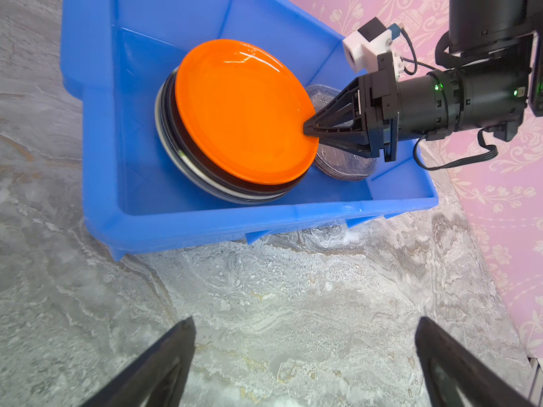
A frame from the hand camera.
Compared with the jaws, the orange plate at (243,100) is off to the left.
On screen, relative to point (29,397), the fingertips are higher.
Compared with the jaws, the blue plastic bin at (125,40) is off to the left.
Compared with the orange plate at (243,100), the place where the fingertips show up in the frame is lower.
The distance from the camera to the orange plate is 9.3 inches.
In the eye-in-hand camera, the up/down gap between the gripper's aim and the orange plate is 2.6 inches up.
